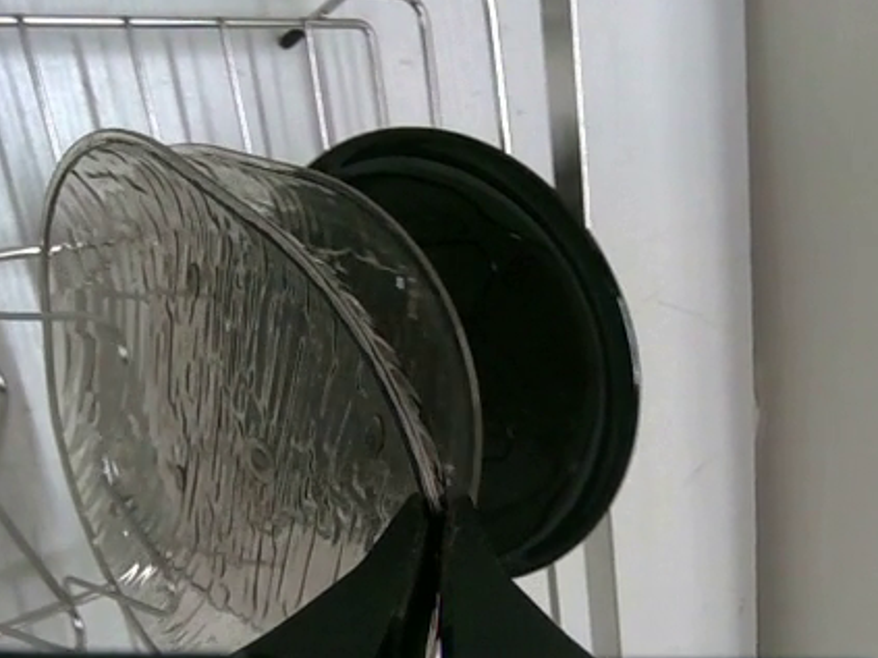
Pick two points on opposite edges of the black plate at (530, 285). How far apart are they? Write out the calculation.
Real size ≈ 12.6 cm
Opposite edges: (420, 129), (603, 516)
Size in pixels = sqrt((603 - 420)^2 + (516 - 129)^2) = 428 px
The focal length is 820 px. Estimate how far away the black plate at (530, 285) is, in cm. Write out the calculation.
Depth = focal length * real size / size in pixels = 820 * 12.6 / 428 = 24.1 cm
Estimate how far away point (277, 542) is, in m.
0.17
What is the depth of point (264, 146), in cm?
30.3
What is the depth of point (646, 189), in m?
0.45
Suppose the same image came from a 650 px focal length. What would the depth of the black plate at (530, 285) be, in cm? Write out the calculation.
Depth = focal length * real size / size in pixels = 650 * 12.6 / 428 = 19.1 cm
